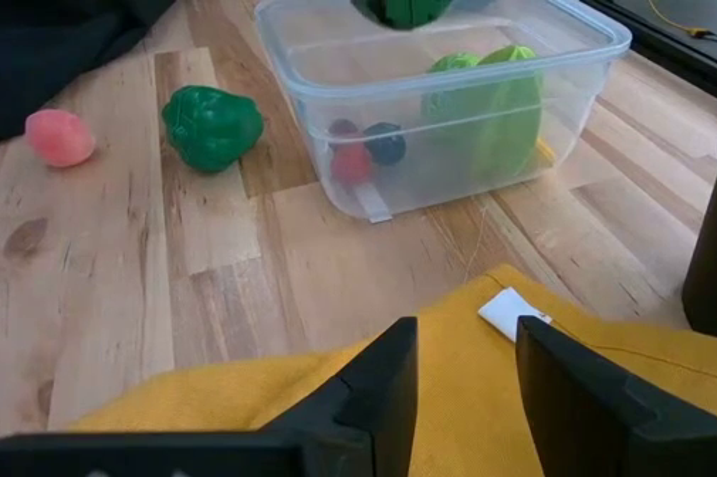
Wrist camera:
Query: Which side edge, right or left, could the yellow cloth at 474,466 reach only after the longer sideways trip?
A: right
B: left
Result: B
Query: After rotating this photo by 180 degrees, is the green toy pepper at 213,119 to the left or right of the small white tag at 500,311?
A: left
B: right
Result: B
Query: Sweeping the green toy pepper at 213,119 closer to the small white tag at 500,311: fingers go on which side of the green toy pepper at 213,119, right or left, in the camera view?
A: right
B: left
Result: B
